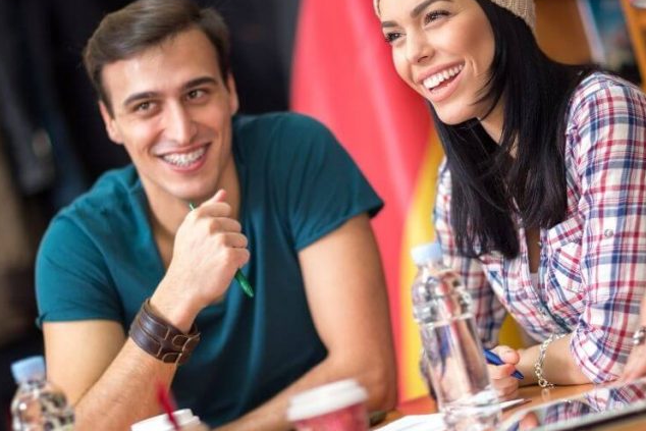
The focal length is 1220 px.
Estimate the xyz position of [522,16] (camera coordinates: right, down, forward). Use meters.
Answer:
(0.34, -0.34, 2.11)

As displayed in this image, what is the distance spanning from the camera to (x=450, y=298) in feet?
5.52

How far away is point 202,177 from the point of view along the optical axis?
7.70 ft

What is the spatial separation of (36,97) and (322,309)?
2.26 m

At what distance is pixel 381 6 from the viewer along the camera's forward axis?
2.16m

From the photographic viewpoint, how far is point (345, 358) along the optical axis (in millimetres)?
2236

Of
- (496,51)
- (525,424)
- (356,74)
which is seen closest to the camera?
(525,424)

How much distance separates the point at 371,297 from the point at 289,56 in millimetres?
1995

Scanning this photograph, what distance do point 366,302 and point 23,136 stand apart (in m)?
2.18

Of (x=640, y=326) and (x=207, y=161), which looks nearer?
(x=640, y=326)

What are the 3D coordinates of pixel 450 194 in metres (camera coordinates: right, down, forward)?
(0.23, -0.04, 2.21)

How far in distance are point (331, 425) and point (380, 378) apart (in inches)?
31.9

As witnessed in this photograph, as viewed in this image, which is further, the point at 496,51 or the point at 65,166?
the point at 65,166

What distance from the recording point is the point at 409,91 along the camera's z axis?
3603mm

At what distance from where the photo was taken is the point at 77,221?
236 cm

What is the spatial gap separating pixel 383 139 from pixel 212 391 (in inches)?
58.0

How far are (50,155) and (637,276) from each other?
280 centimetres

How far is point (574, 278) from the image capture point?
6.31 ft

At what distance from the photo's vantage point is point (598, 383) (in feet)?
5.82

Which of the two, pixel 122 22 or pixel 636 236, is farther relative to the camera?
pixel 122 22

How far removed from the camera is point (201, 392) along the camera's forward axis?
232 cm

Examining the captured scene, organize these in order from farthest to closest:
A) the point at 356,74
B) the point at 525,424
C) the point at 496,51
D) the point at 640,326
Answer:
the point at 356,74, the point at 496,51, the point at 640,326, the point at 525,424

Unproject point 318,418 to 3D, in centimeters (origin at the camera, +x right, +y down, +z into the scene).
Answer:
(-1, 24, 142)
